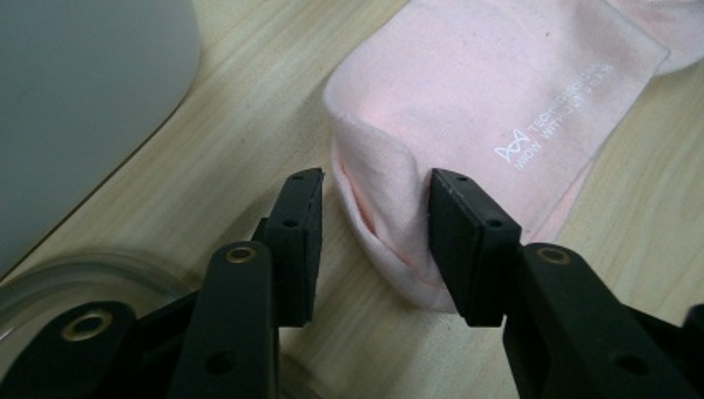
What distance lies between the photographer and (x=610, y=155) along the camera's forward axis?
129 millimetres

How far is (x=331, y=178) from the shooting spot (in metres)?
0.115

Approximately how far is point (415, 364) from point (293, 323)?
0.161ft

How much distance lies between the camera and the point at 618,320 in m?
0.054

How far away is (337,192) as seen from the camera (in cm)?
10.6

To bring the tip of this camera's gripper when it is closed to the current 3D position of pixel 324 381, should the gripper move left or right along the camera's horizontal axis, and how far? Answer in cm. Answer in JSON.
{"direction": "left", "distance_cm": 1.8}

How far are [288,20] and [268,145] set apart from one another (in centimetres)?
4.6

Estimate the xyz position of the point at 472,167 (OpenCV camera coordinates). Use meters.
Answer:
(0.036, -0.010, 0.109)

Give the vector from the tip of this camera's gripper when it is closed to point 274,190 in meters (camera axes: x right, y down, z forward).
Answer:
(-0.034, -0.005, 0.000)

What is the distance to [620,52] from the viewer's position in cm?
12.5

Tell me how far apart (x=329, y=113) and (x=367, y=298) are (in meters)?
0.055

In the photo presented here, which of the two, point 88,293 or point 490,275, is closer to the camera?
point 490,275

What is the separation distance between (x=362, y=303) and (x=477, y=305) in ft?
0.134

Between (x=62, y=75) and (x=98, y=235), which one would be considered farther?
(x=98, y=235)

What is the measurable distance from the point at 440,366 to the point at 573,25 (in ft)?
0.407

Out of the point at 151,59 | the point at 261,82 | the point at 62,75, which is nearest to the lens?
the point at 62,75

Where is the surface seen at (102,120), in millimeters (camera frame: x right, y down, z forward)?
(-60, -19, 86)

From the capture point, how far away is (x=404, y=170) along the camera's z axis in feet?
0.307

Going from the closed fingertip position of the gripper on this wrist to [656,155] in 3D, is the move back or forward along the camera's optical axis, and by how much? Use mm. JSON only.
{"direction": "forward", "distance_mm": 21}

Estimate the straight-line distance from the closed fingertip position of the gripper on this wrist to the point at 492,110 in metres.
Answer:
0.046

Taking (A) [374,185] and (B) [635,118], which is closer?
(A) [374,185]

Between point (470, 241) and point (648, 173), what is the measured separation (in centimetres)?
10.2

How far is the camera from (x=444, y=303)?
10.1cm

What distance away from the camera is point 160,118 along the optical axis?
0.107 metres

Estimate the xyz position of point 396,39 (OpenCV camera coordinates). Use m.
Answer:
(0.014, -0.051, 0.114)

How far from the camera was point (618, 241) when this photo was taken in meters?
0.123

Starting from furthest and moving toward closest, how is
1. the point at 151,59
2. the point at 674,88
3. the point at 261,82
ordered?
1. the point at 674,88
2. the point at 261,82
3. the point at 151,59
